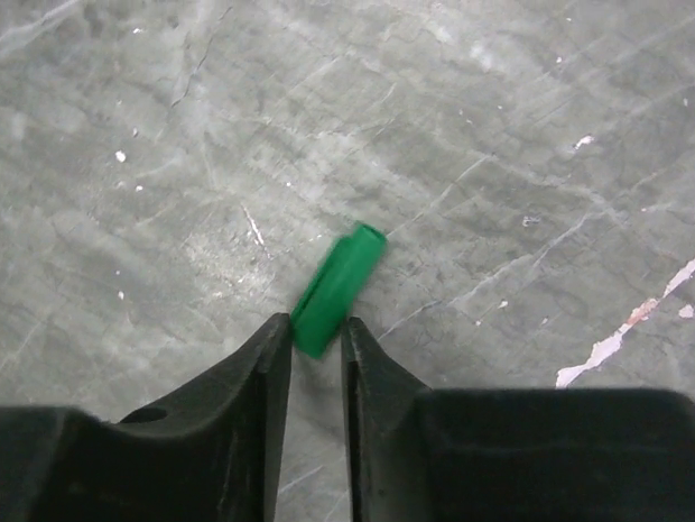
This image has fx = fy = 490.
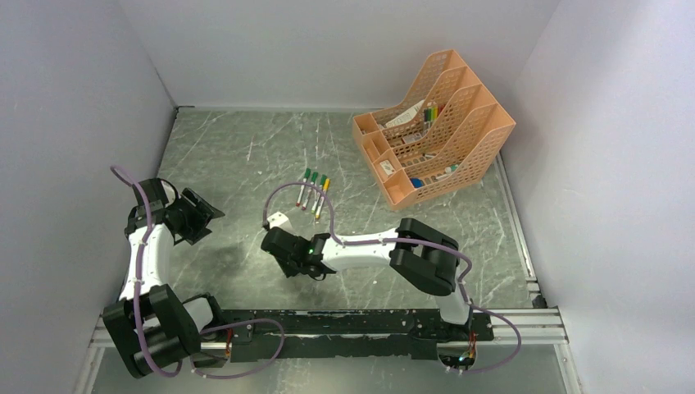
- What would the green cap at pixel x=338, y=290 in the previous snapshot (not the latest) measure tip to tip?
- 0.045 meters
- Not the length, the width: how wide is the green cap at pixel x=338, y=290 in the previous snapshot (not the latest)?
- 0.014 meters
